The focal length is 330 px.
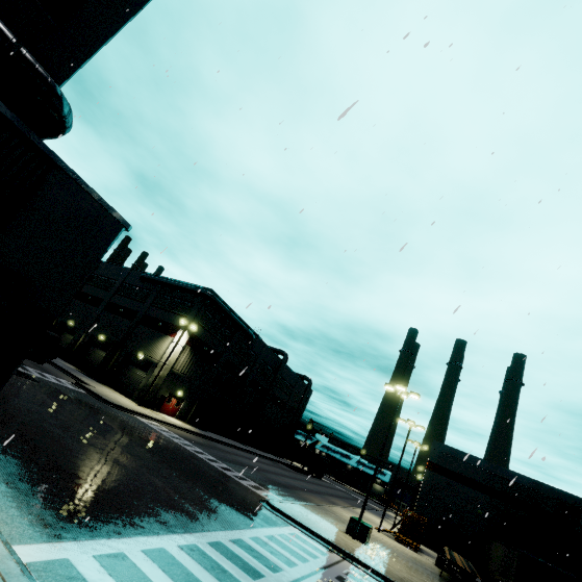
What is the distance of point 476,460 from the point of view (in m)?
37.0

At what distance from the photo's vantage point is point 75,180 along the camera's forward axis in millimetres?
3892

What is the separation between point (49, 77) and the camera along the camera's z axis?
949 centimetres

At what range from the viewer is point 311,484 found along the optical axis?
145 feet

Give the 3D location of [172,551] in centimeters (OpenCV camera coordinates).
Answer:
(-308, 675, 820)

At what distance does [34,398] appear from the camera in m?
17.0

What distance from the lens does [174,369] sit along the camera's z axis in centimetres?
3708

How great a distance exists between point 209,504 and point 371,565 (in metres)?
8.51

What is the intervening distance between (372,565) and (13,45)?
2333 cm

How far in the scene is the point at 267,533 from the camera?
13.5 m

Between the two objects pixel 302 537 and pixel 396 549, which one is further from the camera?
pixel 396 549

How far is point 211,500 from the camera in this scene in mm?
14335

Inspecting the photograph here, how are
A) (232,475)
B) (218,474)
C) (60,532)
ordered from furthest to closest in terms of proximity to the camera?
1. (232,475)
2. (218,474)
3. (60,532)

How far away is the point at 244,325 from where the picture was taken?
44644mm

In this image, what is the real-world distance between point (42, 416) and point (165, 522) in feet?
28.3

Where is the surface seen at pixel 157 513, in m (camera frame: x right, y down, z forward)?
(-4.22, 7.06, 10.07)

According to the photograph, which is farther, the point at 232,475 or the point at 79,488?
the point at 232,475

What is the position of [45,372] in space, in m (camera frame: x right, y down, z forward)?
(-20.62, 6.92, 27.35)

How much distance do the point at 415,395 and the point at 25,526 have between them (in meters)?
21.5

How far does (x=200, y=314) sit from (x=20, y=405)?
24.8 metres

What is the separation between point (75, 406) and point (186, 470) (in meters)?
8.22

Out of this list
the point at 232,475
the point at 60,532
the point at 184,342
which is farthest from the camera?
the point at 184,342

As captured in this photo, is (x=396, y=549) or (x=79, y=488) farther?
(x=396, y=549)
